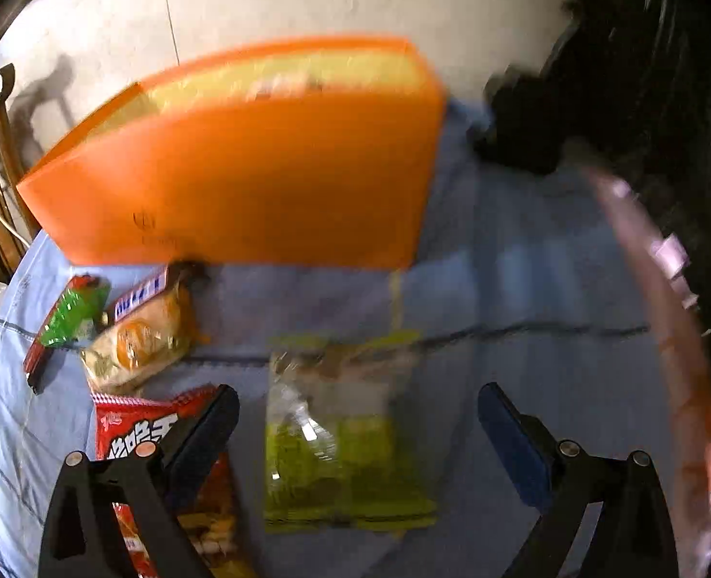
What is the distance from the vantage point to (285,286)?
0.184 m

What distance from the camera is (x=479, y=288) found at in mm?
181

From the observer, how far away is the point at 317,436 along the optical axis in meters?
0.125

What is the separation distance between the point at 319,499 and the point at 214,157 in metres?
0.167

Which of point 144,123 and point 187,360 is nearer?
point 144,123

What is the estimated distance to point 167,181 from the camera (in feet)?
0.433

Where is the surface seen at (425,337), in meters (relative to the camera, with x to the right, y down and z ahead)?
(0.039, 0.027, 0.160)

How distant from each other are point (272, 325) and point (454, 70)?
14.63 inches

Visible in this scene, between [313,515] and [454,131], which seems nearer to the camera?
[313,515]

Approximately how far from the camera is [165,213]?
0.153 m

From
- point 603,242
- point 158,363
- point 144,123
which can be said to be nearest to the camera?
point 144,123

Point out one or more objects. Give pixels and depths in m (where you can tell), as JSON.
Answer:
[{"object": "red checkered bag", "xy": [115, 421]}, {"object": "yellow-green clear packet", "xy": [343, 437]}, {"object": "green packet", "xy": [73, 315]}, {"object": "bun packet", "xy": [140, 340], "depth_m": 0.142}]

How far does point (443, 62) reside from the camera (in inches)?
11.21

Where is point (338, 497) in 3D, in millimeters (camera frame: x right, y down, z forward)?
(-8, 93, 110)

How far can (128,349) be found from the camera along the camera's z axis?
13.8 cm

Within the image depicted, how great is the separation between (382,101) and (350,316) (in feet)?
0.375

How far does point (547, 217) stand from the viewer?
0.229 metres

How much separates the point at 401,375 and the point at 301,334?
0.059 meters
